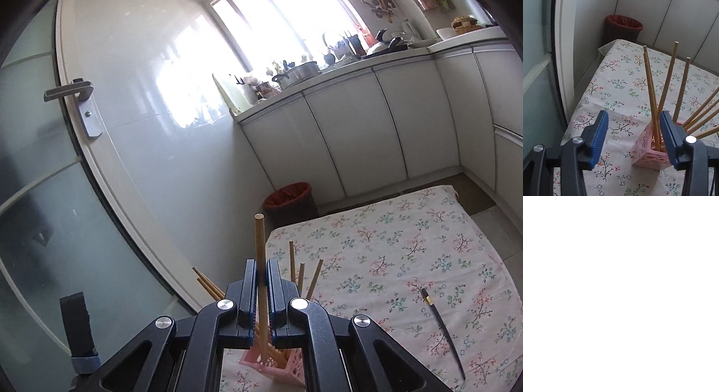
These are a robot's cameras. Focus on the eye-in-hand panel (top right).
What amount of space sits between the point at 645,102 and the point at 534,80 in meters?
0.284

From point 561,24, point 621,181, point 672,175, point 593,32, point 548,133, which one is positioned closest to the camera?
point 561,24

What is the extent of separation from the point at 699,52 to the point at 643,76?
0.901 meters

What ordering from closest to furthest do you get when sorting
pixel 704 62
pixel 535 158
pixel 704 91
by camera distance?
pixel 535 158, pixel 704 91, pixel 704 62

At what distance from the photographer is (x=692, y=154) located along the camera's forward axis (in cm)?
6.4

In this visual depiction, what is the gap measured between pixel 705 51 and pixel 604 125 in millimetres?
1241

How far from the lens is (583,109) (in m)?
0.322

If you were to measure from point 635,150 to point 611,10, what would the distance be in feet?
3.096

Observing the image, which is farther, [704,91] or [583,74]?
[583,74]

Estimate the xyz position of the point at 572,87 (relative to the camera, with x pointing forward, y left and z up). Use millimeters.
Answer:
(377, 143, 29)

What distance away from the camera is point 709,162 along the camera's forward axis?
2.43 inches

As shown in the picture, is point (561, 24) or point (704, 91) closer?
point (561, 24)

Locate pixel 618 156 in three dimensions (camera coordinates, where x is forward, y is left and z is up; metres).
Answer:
(0.269, 0.007, -0.124)

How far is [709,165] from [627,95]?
0.326 m

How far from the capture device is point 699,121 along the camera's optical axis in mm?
371

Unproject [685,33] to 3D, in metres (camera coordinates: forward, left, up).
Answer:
(0.929, -0.521, 0.519)

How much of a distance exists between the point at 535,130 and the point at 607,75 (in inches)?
10.26

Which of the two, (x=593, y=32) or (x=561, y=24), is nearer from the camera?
(x=561, y=24)

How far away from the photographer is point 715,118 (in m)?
0.392

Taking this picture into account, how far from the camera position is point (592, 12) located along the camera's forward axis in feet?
1.851

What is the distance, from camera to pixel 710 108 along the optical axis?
205mm

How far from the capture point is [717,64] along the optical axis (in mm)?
1048

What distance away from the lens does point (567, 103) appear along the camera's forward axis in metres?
0.377
